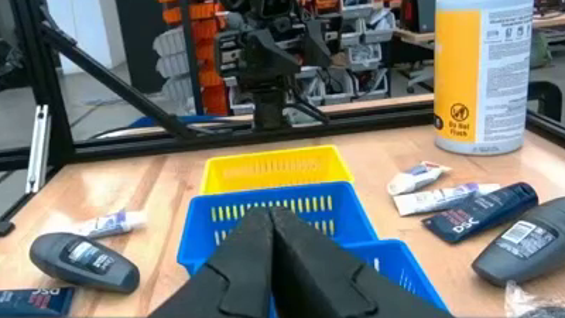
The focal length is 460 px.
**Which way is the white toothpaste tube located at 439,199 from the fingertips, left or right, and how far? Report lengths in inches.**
right 8.4 in

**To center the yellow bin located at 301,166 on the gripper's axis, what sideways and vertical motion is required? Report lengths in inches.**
right 3.3 in; down 6.1 in

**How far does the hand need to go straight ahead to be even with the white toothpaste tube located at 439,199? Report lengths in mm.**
around 323 mm

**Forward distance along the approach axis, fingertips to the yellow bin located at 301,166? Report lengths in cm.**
around 40.2 cm

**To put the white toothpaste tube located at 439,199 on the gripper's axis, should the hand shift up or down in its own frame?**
down

